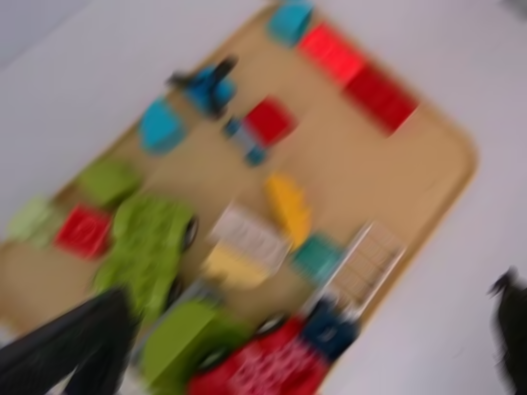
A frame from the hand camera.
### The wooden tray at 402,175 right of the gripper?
yes

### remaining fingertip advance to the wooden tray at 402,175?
Looks like 0.250 m.

